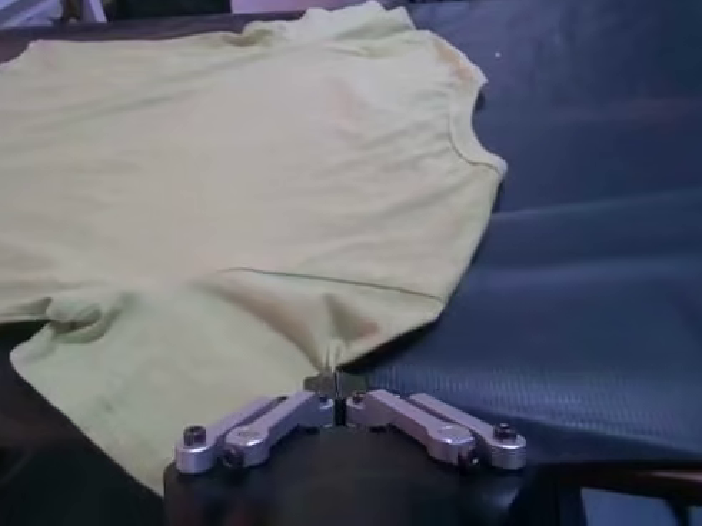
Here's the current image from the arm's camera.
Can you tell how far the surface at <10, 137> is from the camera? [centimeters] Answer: Its depth is about 43.8 centimeters.
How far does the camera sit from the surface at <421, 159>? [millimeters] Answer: Close to 371 millimeters.
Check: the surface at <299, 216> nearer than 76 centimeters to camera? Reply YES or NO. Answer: YES
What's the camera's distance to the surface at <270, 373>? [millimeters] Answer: About 238 millimeters from the camera.
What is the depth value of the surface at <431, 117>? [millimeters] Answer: About 414 millimeters from the camera.
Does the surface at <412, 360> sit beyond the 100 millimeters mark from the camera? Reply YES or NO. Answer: YES
